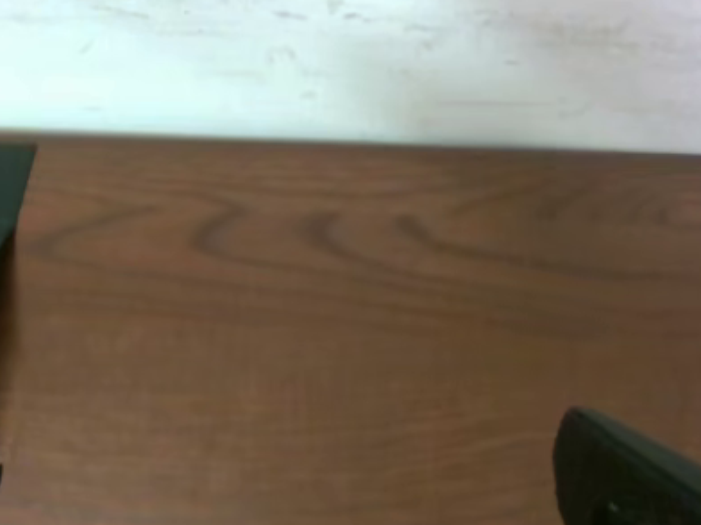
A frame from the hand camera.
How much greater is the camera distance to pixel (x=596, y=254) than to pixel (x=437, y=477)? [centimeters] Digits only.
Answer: 7.5
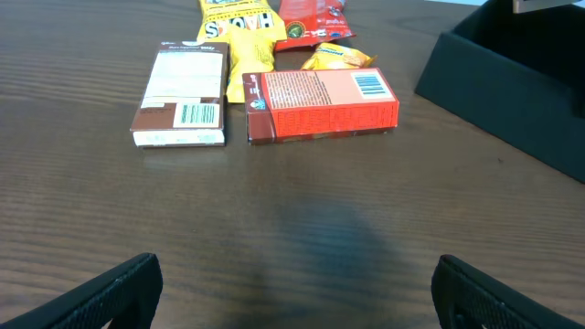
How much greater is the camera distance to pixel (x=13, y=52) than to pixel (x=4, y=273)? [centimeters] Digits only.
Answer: 14.7
